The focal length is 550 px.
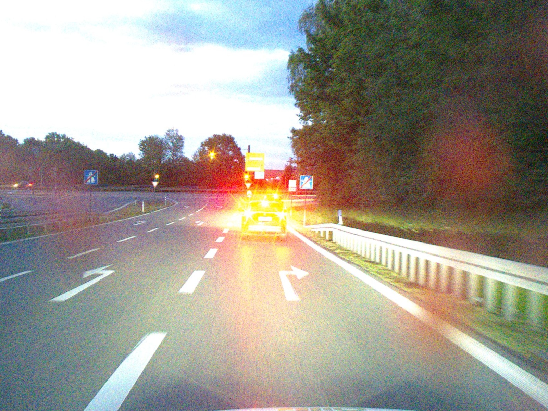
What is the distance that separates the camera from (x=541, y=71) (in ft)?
40.0

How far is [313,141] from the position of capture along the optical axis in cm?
4144

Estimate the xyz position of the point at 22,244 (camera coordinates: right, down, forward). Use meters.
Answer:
(-8.96, 1.33, 20.08)

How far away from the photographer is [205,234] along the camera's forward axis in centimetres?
2581

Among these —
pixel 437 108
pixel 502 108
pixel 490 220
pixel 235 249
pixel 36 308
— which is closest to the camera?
pixel 36 308

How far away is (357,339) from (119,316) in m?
3.28

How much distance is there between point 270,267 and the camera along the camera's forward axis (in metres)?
13.4

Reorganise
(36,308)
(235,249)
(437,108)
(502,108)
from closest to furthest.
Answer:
(36,308) → (502,108) → (437,108) → (235,249)

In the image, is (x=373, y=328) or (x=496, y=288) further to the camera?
(x=496, y=288)

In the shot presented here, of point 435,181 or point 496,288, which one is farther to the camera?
point 435,181

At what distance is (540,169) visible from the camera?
1140 centimetres

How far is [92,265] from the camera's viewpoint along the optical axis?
44.5 feet

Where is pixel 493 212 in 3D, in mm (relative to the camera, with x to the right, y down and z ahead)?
(6220, 184, 15502)

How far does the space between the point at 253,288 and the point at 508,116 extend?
266 inches

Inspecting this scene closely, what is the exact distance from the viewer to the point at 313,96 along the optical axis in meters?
41.7

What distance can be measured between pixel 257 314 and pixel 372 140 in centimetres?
1932

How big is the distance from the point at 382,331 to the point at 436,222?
10.3 meters

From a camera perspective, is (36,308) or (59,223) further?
(59,223)

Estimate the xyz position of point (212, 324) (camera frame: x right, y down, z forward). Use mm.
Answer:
(-784, 1456, 7159)

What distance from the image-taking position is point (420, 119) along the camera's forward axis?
19.3 m

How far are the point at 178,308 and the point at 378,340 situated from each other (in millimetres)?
3266

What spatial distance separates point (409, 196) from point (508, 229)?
9.16 metres

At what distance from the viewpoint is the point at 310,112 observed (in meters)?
42.8
